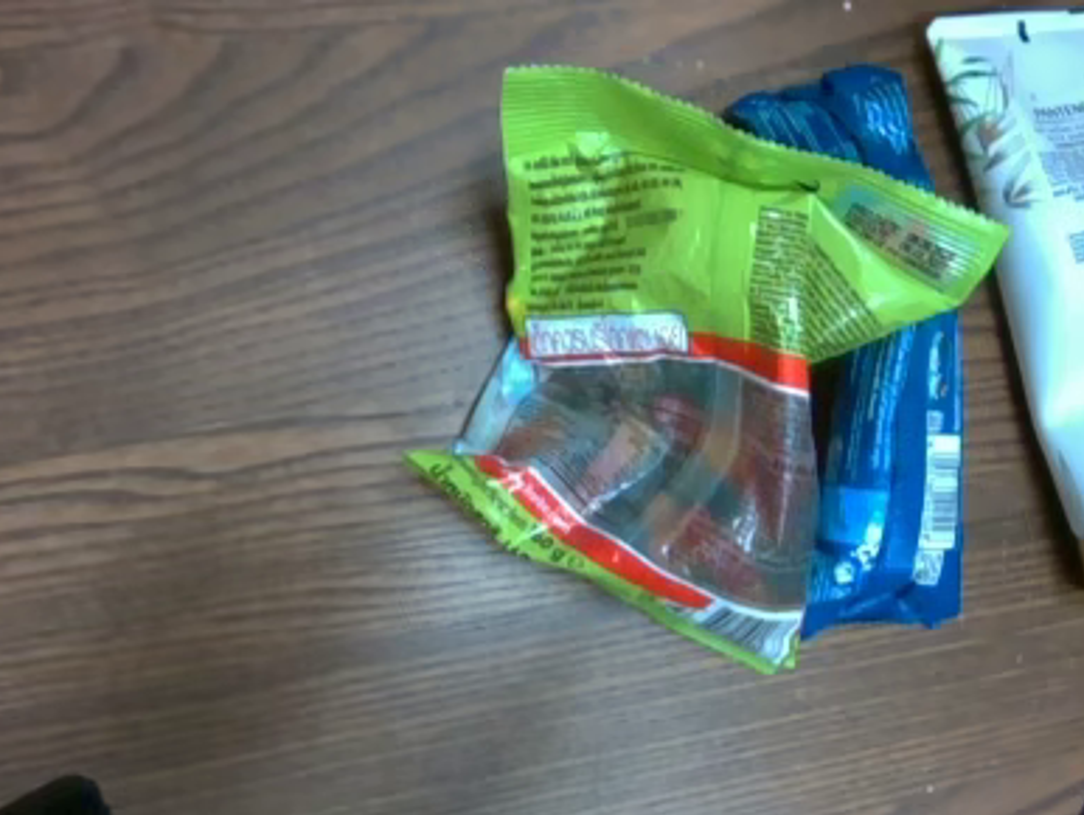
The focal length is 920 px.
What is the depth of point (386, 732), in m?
0.28
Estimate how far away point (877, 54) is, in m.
0.32
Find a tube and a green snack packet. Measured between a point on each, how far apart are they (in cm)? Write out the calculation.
Tube: pixel (1029, 60), depth ≈ 31.2 cm
Green snack packet: pixel (723, 254), depth ≈ 24.7 cm
Offset across the image ≈ 14.5 cm
Depth offset = 31.2 - 24.7 = 6.5 cm
Straight-line distance = √(offset across the image² + depth offset²) = √(14.5² + 6.5²) = 15.9 cm
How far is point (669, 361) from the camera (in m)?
0.27
